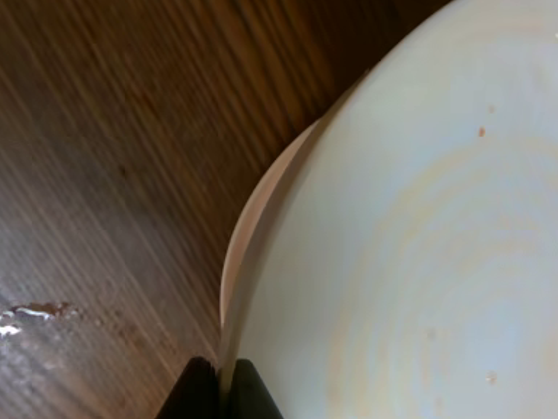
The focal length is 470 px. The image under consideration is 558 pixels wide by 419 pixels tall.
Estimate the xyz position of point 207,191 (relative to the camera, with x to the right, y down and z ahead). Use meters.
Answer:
(-0.031, -0.008, 0.200)

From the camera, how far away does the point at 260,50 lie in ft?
0.62

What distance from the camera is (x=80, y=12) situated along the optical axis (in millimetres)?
169

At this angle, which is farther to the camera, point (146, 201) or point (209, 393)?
point (146, 201)

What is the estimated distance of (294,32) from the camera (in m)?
0.19

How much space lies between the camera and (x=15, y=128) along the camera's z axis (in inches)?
6.91

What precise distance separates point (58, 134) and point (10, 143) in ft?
0.06

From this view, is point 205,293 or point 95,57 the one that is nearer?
point 95,57

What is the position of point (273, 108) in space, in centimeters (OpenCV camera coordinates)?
(-0.3, -4.2, 19.6)

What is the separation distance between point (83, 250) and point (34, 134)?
53 millimetres

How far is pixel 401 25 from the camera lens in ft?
0.65

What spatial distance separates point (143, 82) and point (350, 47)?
85 millimetres

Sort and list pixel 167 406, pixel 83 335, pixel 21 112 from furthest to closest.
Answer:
pixel 83 335 → pixel 21 112 → pixel 167 406

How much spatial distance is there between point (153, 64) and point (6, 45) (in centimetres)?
5.5

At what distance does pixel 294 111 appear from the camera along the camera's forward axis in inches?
7.82

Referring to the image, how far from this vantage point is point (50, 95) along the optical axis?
175 millimetres

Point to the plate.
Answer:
[465,243]

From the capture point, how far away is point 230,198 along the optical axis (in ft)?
0.67
